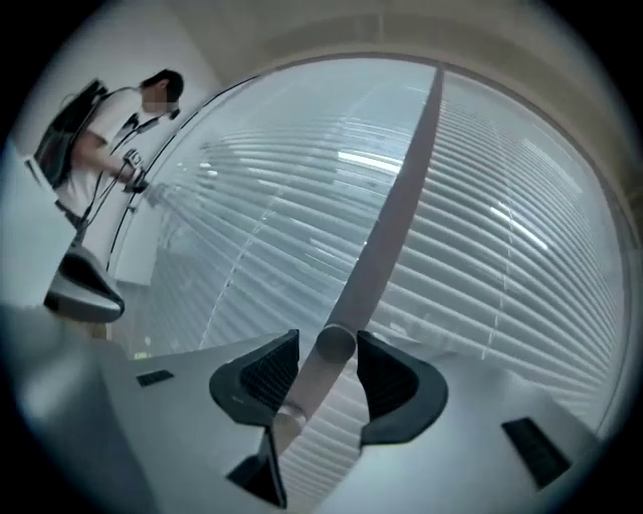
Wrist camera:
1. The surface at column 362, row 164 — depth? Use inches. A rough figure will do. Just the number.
8
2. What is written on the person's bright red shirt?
The shirt is white, not red.
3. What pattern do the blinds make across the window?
They make a pattern of many parallel pale stripes.
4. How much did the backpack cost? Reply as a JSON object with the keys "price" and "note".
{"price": null, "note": "The photo can't show what the backpack cost."}
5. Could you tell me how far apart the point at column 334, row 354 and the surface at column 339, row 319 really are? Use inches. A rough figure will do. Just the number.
1
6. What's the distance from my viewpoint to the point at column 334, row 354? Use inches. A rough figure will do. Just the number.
4
